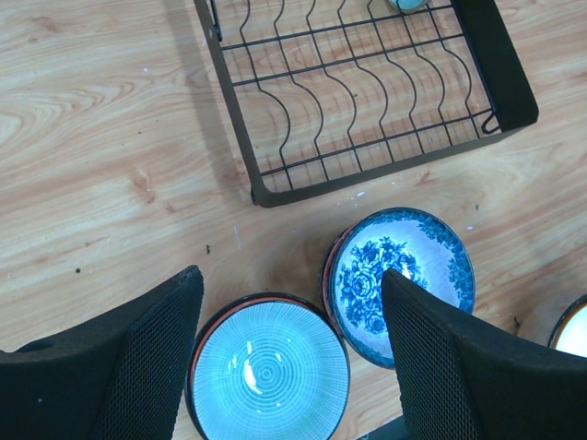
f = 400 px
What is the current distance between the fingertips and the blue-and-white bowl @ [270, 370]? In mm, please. The gap is 183 mm.
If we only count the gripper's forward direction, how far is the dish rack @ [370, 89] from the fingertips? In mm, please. About 303 mm, forward only.
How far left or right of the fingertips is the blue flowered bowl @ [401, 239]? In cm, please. About 9 cm to the right.
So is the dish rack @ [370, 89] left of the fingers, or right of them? Right, that's it.
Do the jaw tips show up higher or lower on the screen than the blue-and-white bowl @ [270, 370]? In the picture, the jaw tips appear higher than the blue-and-white bowl @ [270, 370].
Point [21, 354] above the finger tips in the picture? No.
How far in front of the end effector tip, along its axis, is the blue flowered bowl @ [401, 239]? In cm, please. 12 cm.
